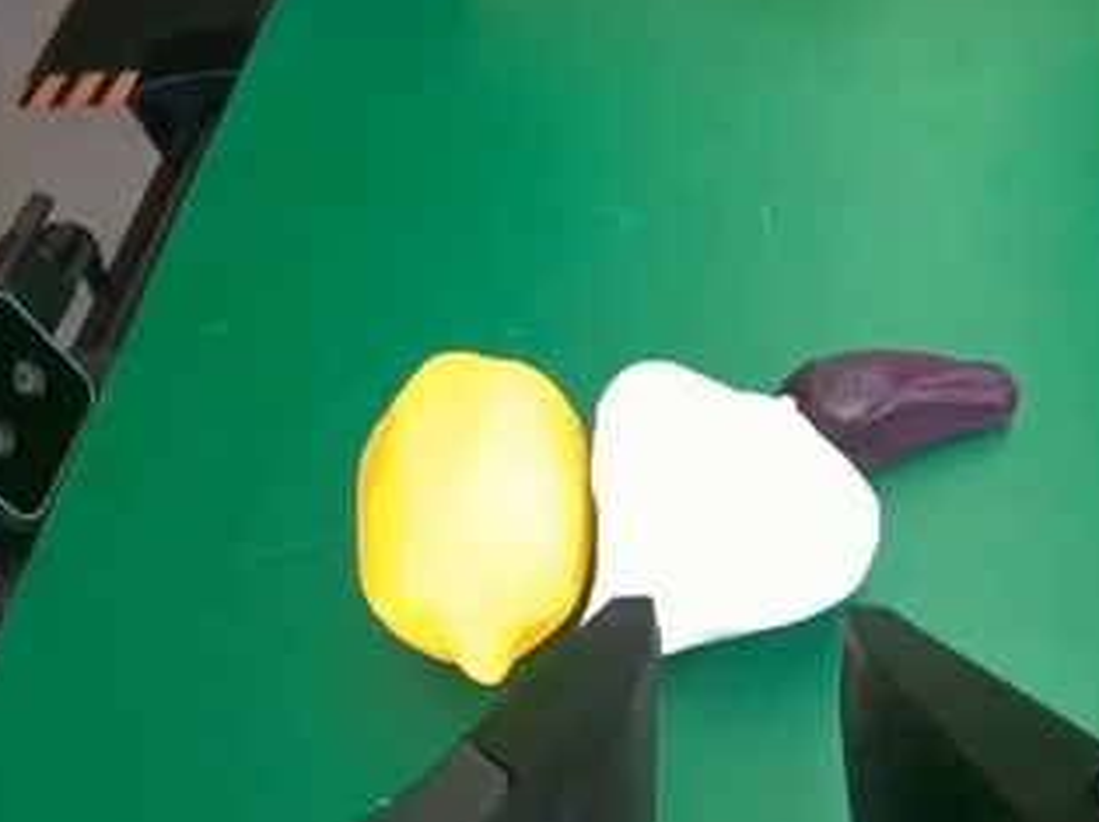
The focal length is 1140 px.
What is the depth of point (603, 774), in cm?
7.0
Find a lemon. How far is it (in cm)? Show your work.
Location: (474, 508)
Opposite edges: (474, 355), (474, 680)
Size in the image = 680 - 355 = 325 px
Actual size ≈ 6.5 cm
Distance from the camera = focal length · actual size / size in the image = 1140 · 6.5 / 325 = 22.8 cm
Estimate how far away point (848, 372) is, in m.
0.25
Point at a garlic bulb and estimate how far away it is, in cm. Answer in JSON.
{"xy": [729, 501], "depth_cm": 20.9}
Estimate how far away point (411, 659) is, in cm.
24.4
